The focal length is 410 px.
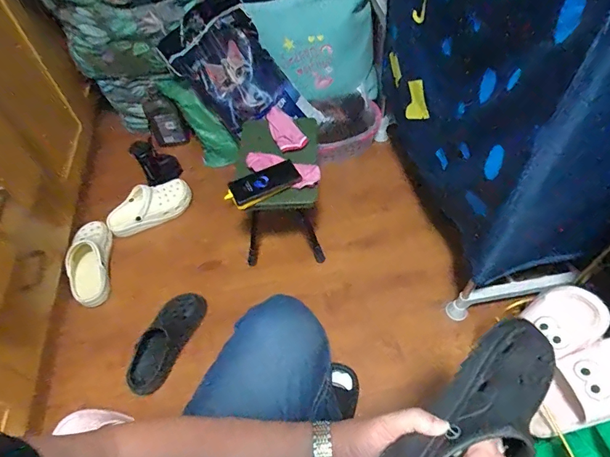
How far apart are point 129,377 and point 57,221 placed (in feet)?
2.086

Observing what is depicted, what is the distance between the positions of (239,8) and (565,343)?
3.342ft

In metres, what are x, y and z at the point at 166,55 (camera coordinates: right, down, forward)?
(-0.372, -0.463, 1.099)

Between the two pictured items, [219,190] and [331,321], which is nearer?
[331,321]

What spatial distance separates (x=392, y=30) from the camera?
3.258ft

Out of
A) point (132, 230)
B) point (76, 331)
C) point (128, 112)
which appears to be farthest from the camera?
point (128, 112)

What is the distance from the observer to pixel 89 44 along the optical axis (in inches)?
41.92

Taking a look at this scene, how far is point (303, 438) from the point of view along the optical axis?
0.431 m

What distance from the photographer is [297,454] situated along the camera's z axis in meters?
0.422

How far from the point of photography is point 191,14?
3.346 feet

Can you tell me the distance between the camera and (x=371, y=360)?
38.56 inches

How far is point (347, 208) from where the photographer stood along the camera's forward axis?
116.4 centimetres

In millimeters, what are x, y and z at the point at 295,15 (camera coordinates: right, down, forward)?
(-26, -577, 1112)

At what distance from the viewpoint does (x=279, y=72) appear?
1.092 meters

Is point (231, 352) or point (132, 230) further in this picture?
point (132, 230)

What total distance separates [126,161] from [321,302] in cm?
83.1

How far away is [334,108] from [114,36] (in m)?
0.636

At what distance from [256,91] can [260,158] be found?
0.250m

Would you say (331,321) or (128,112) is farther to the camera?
(128,112)

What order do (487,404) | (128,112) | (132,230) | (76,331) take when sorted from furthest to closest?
(128,112) → (132,230) → (76,331) → (487,404)

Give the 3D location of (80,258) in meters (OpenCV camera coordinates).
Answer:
(-0.589, 0.078, 1.076)

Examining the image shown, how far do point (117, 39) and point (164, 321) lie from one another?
756mm

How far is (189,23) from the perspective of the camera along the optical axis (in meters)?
1.023
